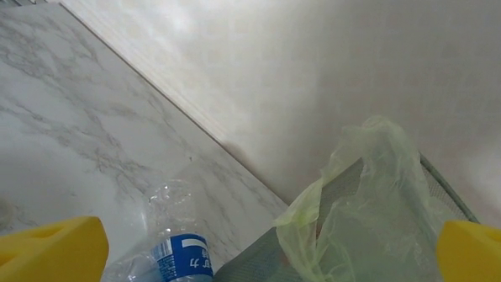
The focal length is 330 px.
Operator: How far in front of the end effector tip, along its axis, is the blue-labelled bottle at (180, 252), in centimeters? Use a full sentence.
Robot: The forward offset of the blue-labelled bottle at (180, 252) from the gripper's fingertips along the approach axis is 16 cm.
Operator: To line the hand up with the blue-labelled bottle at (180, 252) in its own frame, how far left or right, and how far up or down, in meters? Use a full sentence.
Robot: The alignment correction needed for the blue-labelled bottle at (180, 252) in the end effector's frame is 0.09 m to the left and 0.20 m down.
